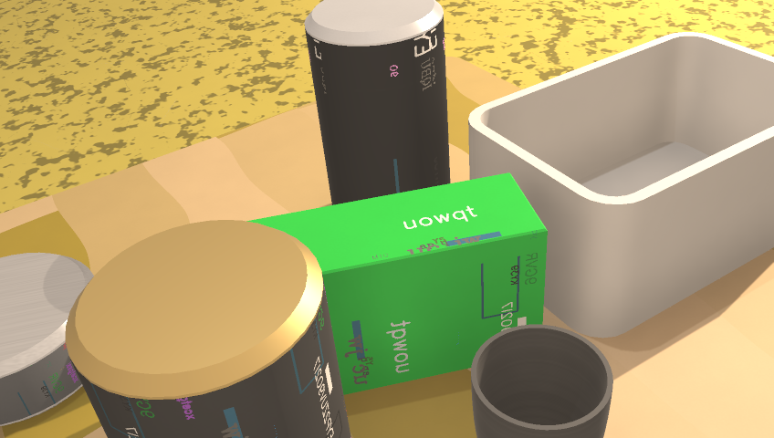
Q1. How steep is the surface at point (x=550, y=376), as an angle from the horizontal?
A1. 85 degrees

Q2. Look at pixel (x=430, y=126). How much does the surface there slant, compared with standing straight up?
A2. 0 degrees

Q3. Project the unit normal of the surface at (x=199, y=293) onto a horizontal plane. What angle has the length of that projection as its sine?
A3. 0 degrees

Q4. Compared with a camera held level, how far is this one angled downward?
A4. 36 degrees

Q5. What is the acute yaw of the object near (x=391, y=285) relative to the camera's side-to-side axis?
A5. 12 degrees

